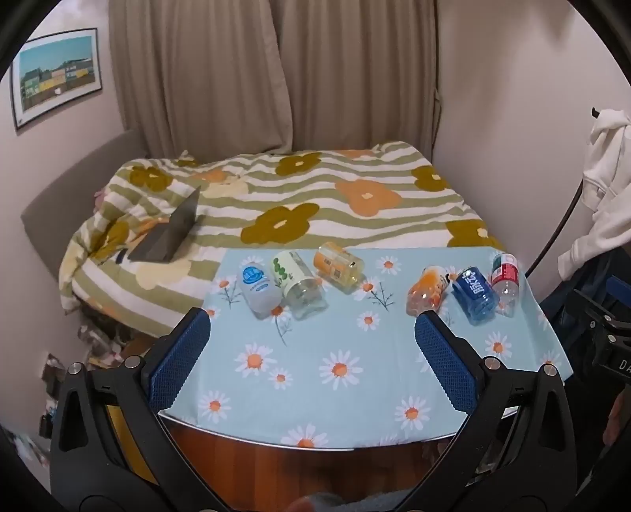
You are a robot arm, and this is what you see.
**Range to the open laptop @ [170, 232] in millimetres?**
740 millimetres

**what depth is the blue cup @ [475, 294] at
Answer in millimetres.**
348 millimetres

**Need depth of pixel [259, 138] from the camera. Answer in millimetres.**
1457 millimetres

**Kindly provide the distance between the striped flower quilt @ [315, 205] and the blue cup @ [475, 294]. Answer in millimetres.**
693 millimetres

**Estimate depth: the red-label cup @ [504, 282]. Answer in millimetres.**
356 millimetres

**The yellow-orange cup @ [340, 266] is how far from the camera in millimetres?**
423 millimetres

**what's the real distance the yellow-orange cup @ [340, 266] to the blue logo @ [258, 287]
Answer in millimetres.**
145 millimetres

